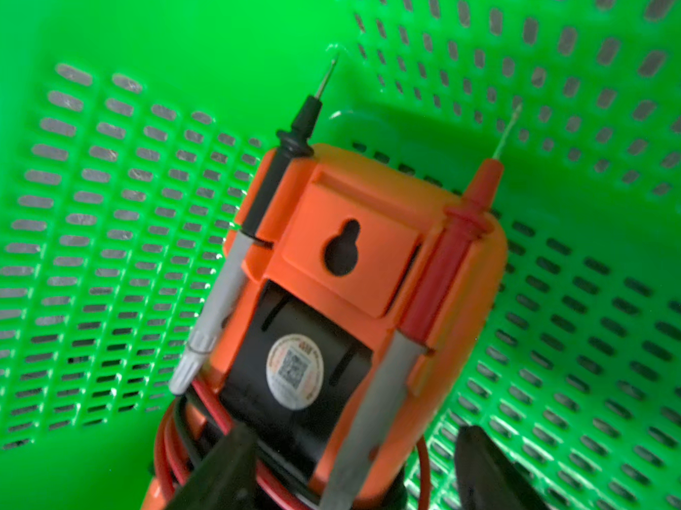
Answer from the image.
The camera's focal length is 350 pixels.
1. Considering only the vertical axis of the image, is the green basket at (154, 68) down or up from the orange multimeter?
up
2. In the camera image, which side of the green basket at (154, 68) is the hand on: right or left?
right
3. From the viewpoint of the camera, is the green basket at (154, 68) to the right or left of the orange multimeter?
left
